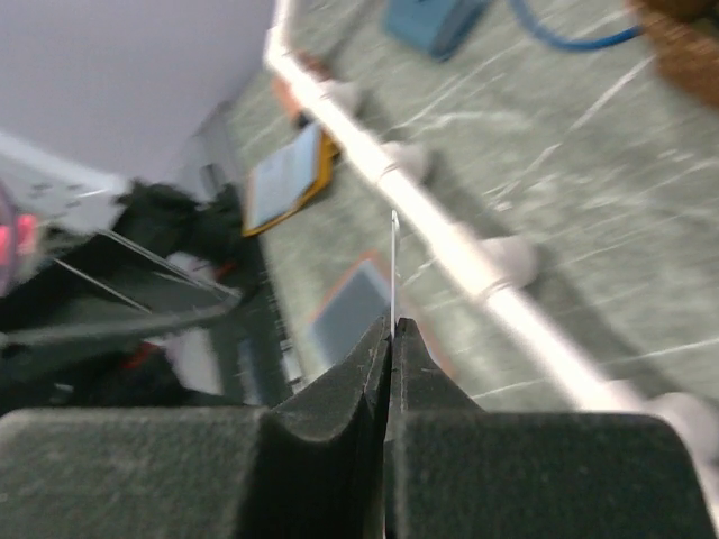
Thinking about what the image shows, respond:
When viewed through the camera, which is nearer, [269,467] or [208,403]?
[269,467]

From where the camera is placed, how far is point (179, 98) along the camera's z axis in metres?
0.81

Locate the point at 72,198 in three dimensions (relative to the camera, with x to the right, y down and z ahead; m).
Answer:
(-0.293, -0.074, 0.534)

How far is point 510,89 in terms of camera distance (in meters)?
0.41

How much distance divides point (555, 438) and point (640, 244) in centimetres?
31.5

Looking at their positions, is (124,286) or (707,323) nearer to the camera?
(124,286)

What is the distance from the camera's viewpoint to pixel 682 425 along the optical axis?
224 millimetres

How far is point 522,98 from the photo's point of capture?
39.5 cm

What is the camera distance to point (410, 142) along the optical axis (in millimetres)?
478

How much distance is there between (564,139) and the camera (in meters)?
0.36

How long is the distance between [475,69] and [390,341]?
0.40 metres

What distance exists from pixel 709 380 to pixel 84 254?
32.2cm

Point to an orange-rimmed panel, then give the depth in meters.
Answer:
[288,174], 0.598 meters

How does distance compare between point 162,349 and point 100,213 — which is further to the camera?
point 100,213

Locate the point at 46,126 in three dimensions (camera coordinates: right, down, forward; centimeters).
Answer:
(-46.7, -21.6, 78.4)

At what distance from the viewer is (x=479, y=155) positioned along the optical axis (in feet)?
1.35

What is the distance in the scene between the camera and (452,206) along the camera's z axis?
0.42m

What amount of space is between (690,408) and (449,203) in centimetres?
24.5
